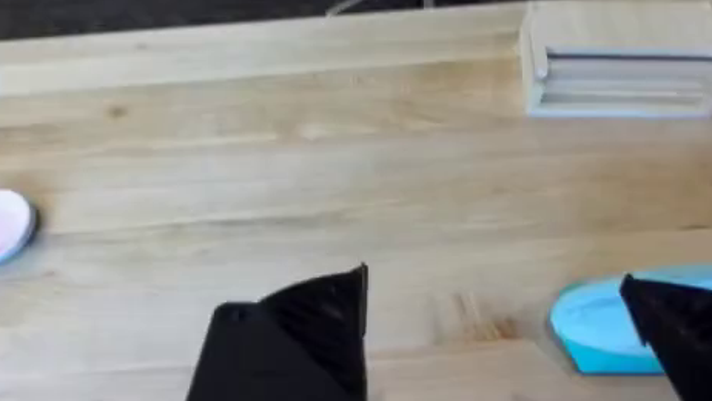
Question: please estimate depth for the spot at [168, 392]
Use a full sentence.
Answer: Seen from the camera, the spot at [168, 392] lies at a depth of 17.4in.

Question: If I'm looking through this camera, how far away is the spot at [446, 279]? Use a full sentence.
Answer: The spot at [446, 279] appears at a camera distance of 18.6in.

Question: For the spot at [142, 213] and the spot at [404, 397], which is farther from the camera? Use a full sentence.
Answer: Seen from the camera, of the spot at [142, 213] and the spot at [404, 397] the further one is the spot at [142, 213].

